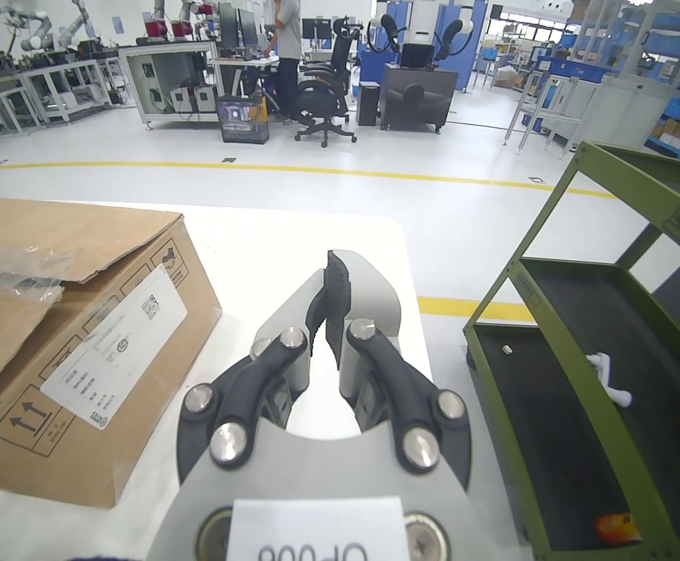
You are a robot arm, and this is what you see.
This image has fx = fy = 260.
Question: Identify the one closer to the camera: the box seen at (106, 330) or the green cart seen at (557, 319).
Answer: the box

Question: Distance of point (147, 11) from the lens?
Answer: 3.867m

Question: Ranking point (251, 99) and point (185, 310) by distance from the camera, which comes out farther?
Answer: point (251, 99)

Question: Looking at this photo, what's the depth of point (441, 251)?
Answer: 1.478m

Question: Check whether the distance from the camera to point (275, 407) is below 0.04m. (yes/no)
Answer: no

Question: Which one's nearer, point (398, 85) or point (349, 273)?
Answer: point (349, 273)

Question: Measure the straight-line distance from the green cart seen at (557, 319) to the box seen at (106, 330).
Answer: 0.795m

